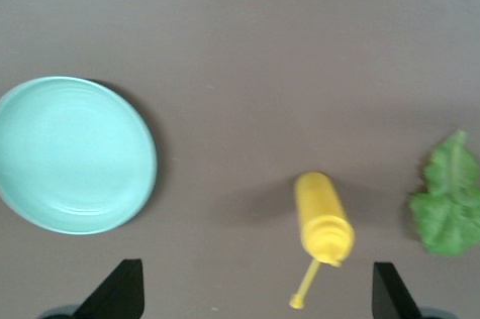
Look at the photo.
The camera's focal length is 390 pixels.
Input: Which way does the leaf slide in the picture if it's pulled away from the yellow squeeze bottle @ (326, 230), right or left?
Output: right
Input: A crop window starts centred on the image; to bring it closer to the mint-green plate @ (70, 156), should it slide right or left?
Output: left
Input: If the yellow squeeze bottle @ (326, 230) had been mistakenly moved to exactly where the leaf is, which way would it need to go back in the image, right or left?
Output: left
